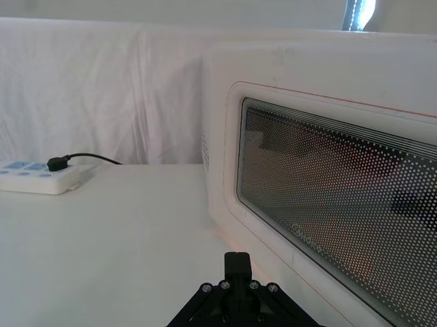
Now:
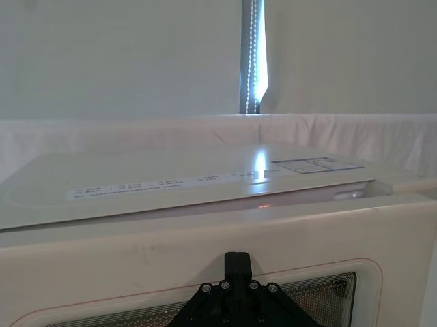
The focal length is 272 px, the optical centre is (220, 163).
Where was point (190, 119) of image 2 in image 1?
[307, 31]
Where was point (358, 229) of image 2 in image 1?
out of view
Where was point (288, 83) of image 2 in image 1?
[396, 9]
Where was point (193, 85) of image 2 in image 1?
[302, 10]
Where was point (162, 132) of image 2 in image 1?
[284, 40]
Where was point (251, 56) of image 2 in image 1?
out of view
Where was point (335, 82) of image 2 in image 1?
out of view
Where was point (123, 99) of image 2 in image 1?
[242, 21]
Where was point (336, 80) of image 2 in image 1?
out of view
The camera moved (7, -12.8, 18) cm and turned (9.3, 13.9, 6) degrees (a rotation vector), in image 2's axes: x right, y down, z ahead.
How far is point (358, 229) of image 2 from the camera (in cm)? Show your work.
Match in image 1: out of view, so can't triangulate
Estimated depth ≈ 19.7 cm
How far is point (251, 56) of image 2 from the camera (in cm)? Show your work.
Match in image 1: out of view, so can't triangulate
Estimated depth ≈ 77.2 cm
